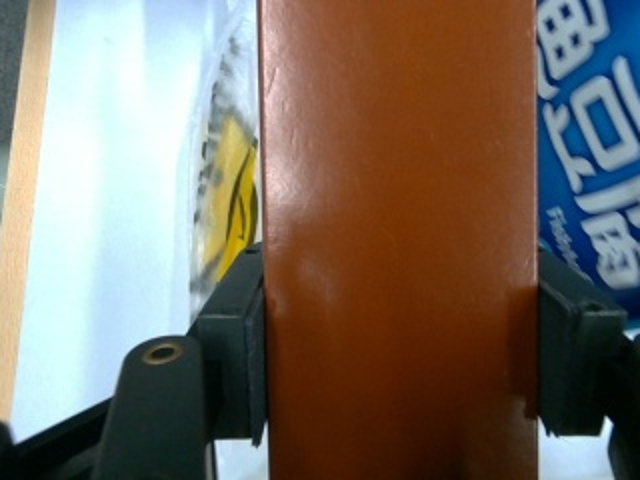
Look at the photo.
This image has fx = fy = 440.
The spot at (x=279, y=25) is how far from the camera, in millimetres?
Roughly 76 mm.
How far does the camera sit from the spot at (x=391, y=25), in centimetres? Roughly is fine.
Roughly 7 cm.
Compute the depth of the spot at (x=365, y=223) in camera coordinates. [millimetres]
Roughly 75 mm.
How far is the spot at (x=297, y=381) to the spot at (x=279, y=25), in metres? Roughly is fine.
Roughly 0.06 m.
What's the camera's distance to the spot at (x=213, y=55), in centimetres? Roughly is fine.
Roughly 31 cm.
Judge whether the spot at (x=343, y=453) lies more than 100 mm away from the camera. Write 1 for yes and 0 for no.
0
